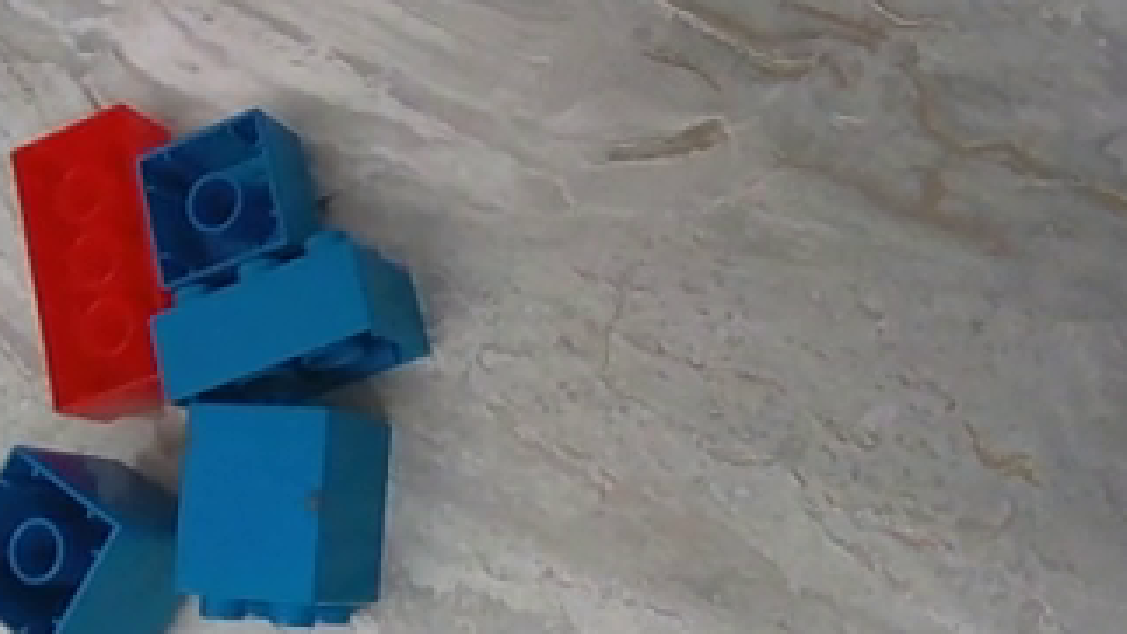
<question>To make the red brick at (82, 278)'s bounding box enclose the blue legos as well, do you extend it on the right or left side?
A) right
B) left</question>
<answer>A)</answer>
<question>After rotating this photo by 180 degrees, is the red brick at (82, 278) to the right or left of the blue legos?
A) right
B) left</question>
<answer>A)</answer>
